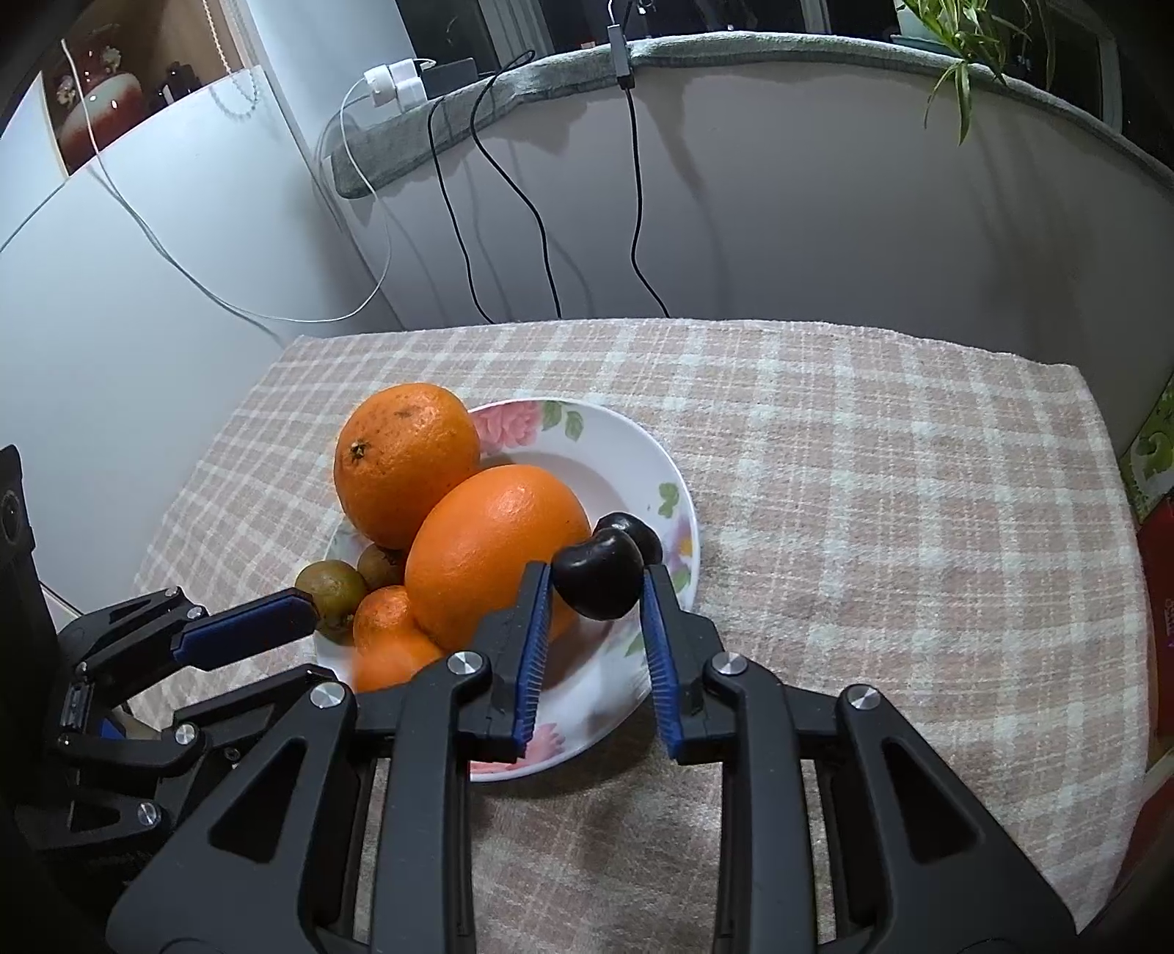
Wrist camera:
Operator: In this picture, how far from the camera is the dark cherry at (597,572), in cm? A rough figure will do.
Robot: 11 centimetres.
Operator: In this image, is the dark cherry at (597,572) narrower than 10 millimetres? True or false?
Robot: False.
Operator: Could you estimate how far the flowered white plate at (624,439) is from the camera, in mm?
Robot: The depth is 202 millimetres.
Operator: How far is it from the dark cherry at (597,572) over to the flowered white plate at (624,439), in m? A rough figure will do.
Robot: Looks like 0.10 metres.
